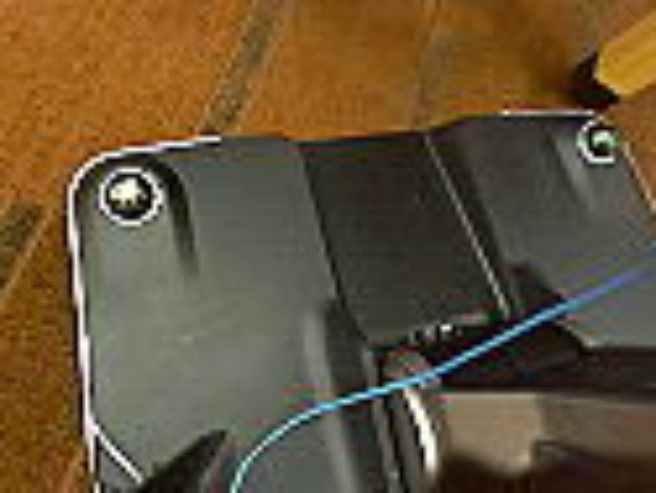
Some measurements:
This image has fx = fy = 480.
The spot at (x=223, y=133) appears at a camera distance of 76.3 cm.
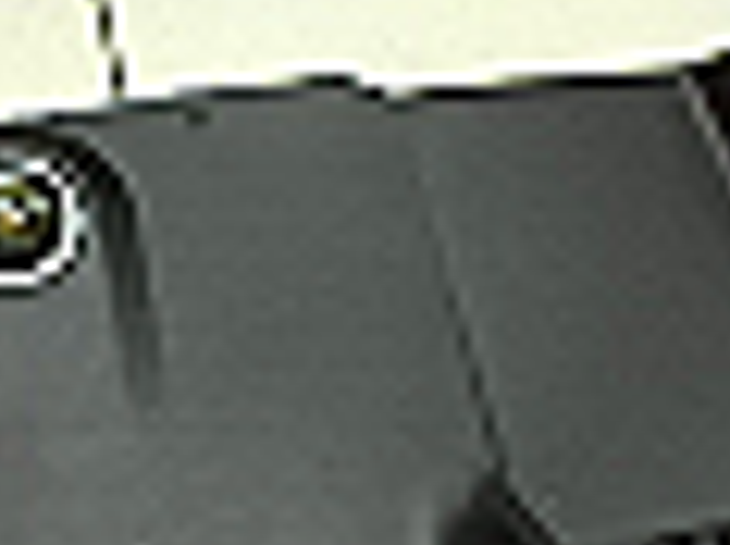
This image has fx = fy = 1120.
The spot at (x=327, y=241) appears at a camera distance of 46.7 cm.
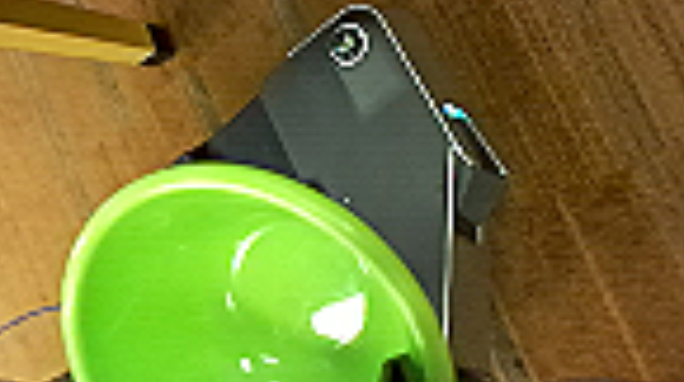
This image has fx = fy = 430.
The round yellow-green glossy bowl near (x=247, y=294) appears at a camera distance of 17.1 cm.
